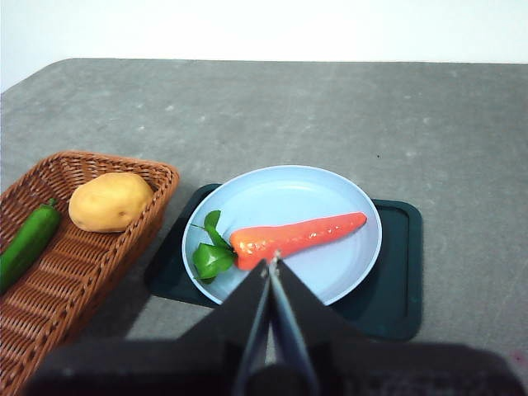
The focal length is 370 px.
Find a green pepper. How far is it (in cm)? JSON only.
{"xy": [39, 227], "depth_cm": 40.5}
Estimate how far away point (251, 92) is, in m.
0.664
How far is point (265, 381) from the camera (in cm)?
7.2
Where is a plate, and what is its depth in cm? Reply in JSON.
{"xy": [283, 194], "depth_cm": 43.6}
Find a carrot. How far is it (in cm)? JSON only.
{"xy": [253, 243], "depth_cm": 34.6}
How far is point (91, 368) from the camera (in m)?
0.052
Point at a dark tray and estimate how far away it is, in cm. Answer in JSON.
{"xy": [382, 307], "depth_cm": 32.8}
